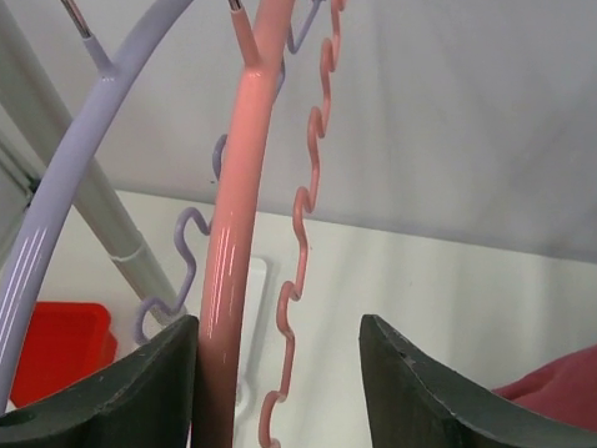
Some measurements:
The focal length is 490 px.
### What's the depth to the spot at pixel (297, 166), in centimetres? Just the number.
63.0

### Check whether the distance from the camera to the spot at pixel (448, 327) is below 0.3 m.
No

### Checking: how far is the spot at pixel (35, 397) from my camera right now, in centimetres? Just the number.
57.2

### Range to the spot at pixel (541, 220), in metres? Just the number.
0.600

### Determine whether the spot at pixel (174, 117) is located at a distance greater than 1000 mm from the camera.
No

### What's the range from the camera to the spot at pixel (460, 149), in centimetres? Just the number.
54.0

